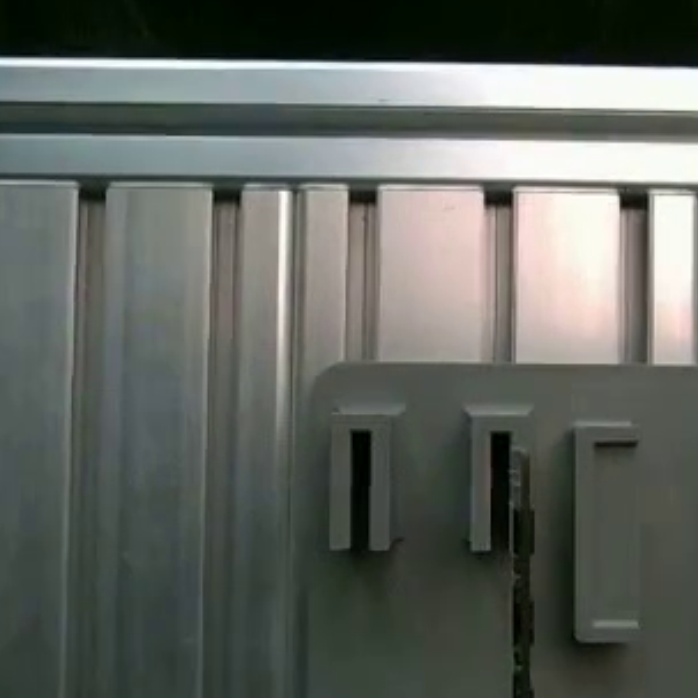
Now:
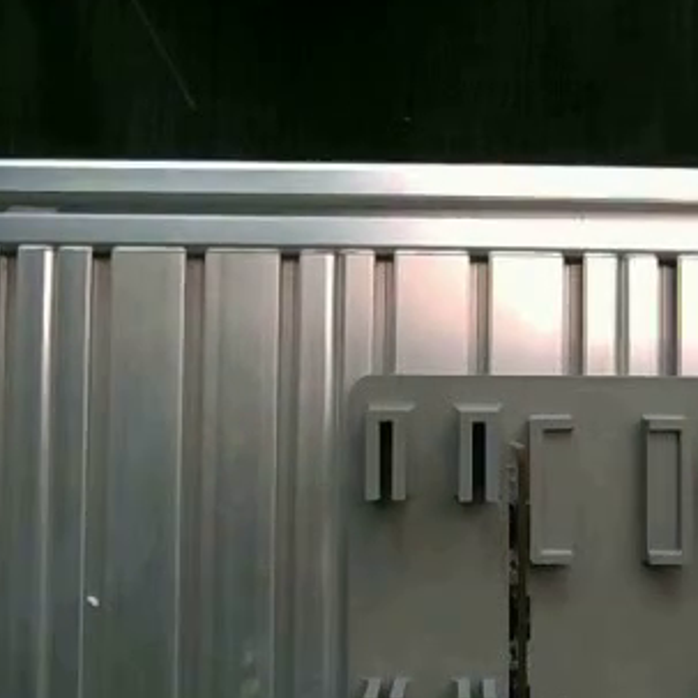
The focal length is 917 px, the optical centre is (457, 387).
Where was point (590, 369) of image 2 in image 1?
[658, 357]
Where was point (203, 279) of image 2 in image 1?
[103, 228]
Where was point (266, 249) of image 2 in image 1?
[192, 184]
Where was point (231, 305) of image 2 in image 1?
[143, 264]
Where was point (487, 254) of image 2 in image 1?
[510, 191]
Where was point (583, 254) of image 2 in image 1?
[648, 192]
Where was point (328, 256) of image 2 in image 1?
[281, 194]
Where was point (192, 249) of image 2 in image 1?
[87, 184]
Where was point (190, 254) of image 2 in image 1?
[84, 191]
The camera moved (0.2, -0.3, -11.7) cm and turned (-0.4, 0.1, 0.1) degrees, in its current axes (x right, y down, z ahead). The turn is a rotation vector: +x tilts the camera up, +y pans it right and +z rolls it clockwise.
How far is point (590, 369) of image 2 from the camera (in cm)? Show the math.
Match in image 1: (658, 357)
Lens distortion: small
Corrected for the turn = (658, 357) rotated by (0.4, -0.1, -0.1) degrees = (656, 350)
Parallax in x = 656 - 590 = 66 px
Pixels from centre = 656 - 457 = 199 px
Depth = (focal length * move right - pixels from centre * move ahead) / parallax = (917 * 0.2 - 199 * (-11.7)) / 66 = (183.4 - (-2328.3)) / 66 = 2511.7 / 66 = 38.1 cm
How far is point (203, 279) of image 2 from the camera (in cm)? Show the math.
Match in image 1: (103, 228)
Lens distortion: small
Corrected for the turn = (103, 228) rotated by (0.4, -0.1, -0.1) degrees = (100, 222)
Parallax in x = 100 - 203 = -103 px
Pixels from centre = 100 - 457 = -357 px
Depth = (focal length * move right - pixels from centre * move ahead) / parallax = (917 * 0.2 - (-357) * (-11.7)) / (-103) = (183.4 - 4176.9) / (-103) = -3993.5 / (-103) = 38.8 cm
